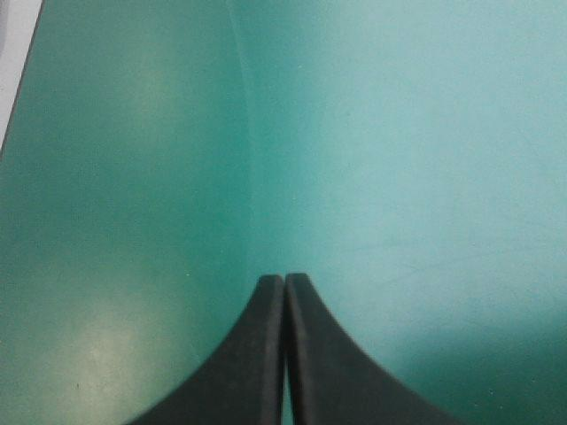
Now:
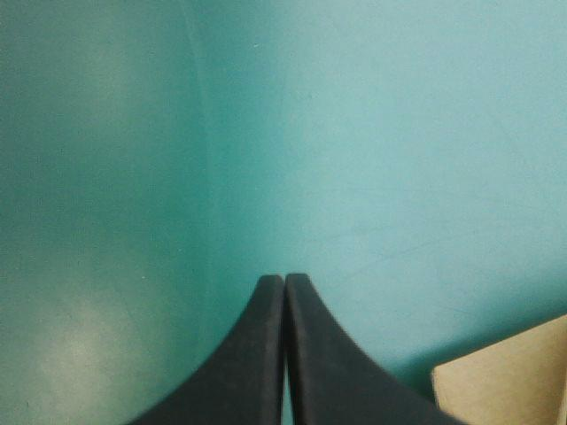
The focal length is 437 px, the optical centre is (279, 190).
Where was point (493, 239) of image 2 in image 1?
[521, 258]
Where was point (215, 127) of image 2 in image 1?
[259, 140]
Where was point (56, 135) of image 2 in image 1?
[114, 142]
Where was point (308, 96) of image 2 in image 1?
[346, 115]
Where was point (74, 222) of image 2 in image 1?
[127, 222]
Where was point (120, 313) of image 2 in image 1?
[164, 308]
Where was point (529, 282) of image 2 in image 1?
[556, 302]
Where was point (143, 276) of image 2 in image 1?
[186, 275]
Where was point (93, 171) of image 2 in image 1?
[146, 176]
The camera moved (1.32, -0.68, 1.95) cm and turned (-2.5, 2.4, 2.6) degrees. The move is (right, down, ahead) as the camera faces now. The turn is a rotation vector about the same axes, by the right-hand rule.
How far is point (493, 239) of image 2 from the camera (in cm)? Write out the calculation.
In image 1: (521, 258)
Lens distortion: small
Without the rotation = (521, 258) rotated by (2.5, -2.4, -2.6) degrees = (499, 227)
Parallax in y = 227 - 239 = -12 px
Pixels from centre = 227 - 190 = 37 px
Depth = (focal length * move down - pixels from centre * move ahead) / parallax = (437 * (-0.68) - 37 * 1.95) / (-12) = (-297.16 - 72.15) / (-12) = -369.31 / (-12) = 30.8 cm
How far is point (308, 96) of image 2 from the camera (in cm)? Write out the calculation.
In image 1: (346, 115)
Lens distortion: small
Without the rotation = (346, 115) rotated by (2.5, -2.4, -2.6) degrees = (324, 93)
Parallax in x = 324 - 308 = 16 px
Pixels from centre = 324 - 279 = 45 px
Depth = (focal length * move right - pixels from centre * move ahead) / parallax = (437 * 1.32 - 45 * 1.95) / 16 = (576.84 - 87.75) / 16 = 489.09 / 16 = 30.6 cm
